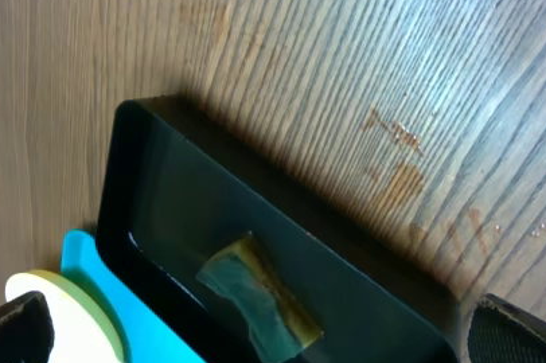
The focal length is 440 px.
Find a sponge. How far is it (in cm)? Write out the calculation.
Location: (256, 297)
Edges: (219, 250), (296, 355)
Apparent size = √((296 - 219)² + (355 - 250)²) = 130 px
Actual size ≈ 9.3 cm
Distance = focal length × actual size / apparent size = 440 × 9.3 / 130 = 31.5 cm
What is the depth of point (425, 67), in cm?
22.4
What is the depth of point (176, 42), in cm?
31.4
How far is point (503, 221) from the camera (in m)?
0.23
